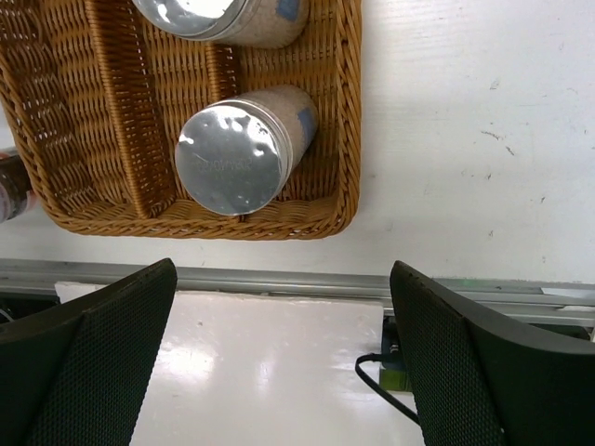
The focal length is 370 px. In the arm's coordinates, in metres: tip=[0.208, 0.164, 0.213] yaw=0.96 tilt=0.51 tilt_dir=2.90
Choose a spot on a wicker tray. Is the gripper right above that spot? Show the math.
Wicker tray: at (85, 118)
Where the gripper would land: (334, 160)
Error right in the picture ≈ -0.243 m
Error up in the picture ≈ 0.029 m
Picture right, in the arm's axes = (cos(yaw), sin(yaw)) = (cos(0.96), sin(0.96)) = (0.574, 0.819)
Picture up, in the arm's axes = (-sin(yaw), cos(yaw)) = (-0.819, 0.574)
Move = error right × picture right + error up × picture up = -0.243 × (0.574, 0.819) + 0.029 × (-0.819, 0.574) = (-0.163, -0.182) m
Target = tip + move = (0.208, 0.164) + (-0.163, -0.182) = (0.045, -0.018) m
Length of the move = √((-0.163)² + (-0.182)²) = 0.244 m
Lined up (within 0.02 m)? 0.244 ≥ 0.02, so no
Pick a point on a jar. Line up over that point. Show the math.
Jar: at (240, 148)
Where the gripper would land: (334, 160)
Error right in the picture ≈ -0.031 m
Error up in the picture ≈ 0.039 m
Picture right, in the arm's axes = (cos(yaw), sin(yaw)) = (cos(0.96), sin(0.96)) = (0.574, 0.819)
Picture up, in the arm's axes = (-sin(yaw), cos(yaw)) = (-0.819, 0.574)
Move = error right × picture right + error up × picture up = -0.031 × (0.574, 0.819) + 0.039 × (-0.819, 0.574) = (-0.050, -0.003) m
Target = tip + move = (0.208, 0.164) + (-0.050, -0.003) = (0.158, 0.161) m
Length of the move = √((-0.050)² + (-0.003)²) = 0.050 m
Lined up before the move (within 0.02 m)? 0.050 ≥ 0.02, so no
